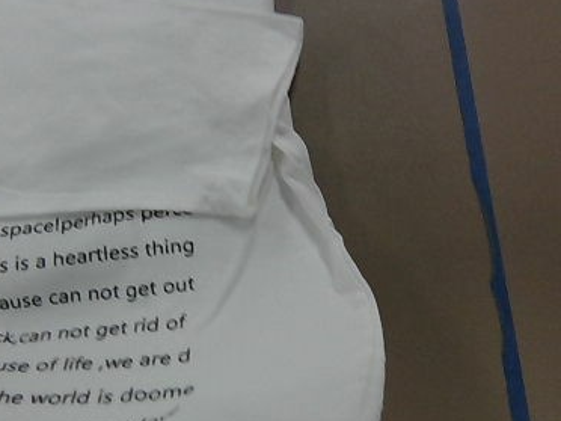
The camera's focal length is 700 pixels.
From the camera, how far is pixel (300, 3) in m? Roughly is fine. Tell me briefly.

Relative to the camera, pixel (300, 3) sits at a depth of 0.45 m.

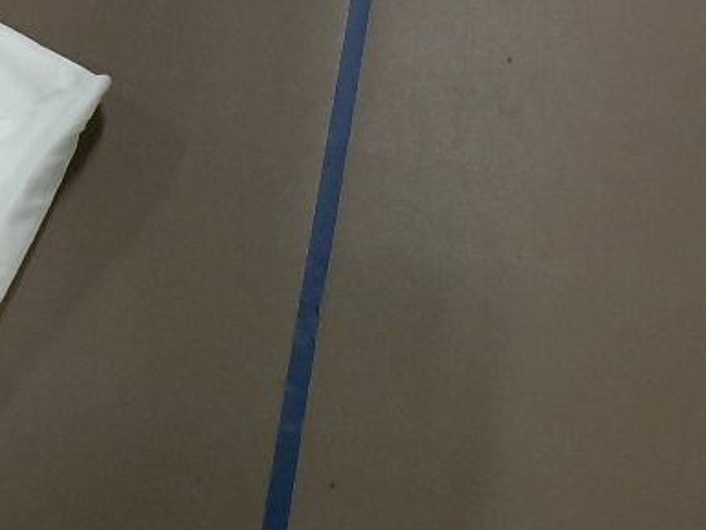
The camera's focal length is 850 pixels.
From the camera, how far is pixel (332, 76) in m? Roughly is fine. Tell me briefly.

Relative to the camera, pixel (332, 76) sits at a depth of 0.40 m.

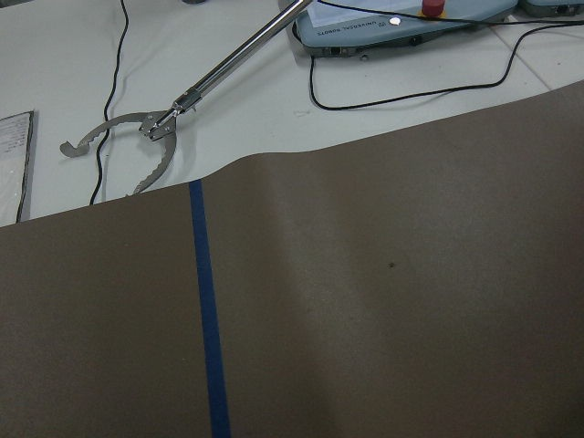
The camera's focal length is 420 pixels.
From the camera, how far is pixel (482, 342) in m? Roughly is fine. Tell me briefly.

Relative to the camera, pixel (482, 342) sits at a depth of 0.24 m.

